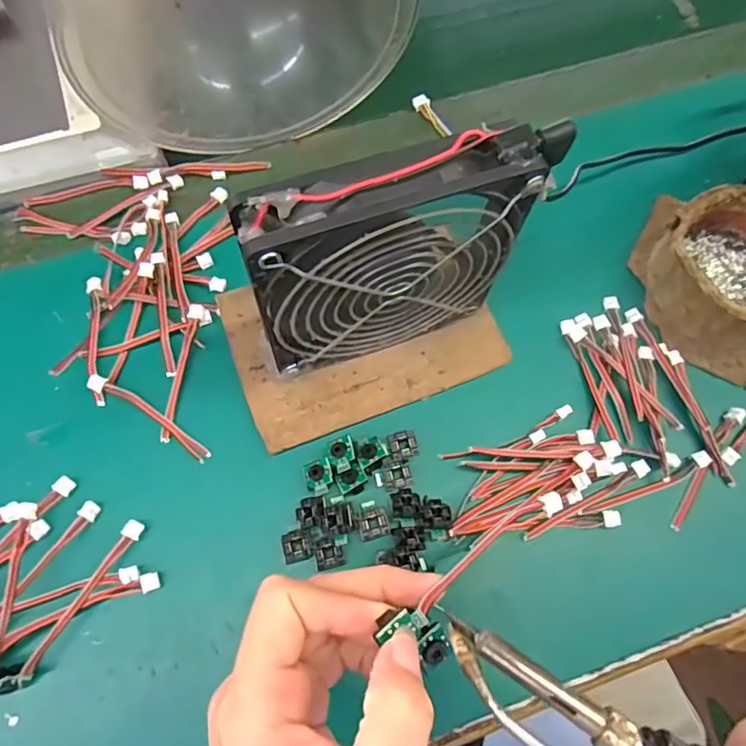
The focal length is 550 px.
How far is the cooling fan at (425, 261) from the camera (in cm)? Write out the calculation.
Edges: (236, 235), (577, 131)
Actual size ≈ 16.3 cm
Apparent size = √((577 - 236)² + (235 - 131)²) = 357 px
Depth = focal length × actual size / apparent size = 550 × 16.3 / 357 = 25.1 cm
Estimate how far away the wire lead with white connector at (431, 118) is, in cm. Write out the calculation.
Edges: (416, 95), (444, 137)
Actual size ≈ 3.3 cm
Apparent size = √((444 - 416)² + (137 - 95)²) = 50 px
Depth = focal length × actual size / apparent size = 550 × 3.3 / 50 = 36.3 cm
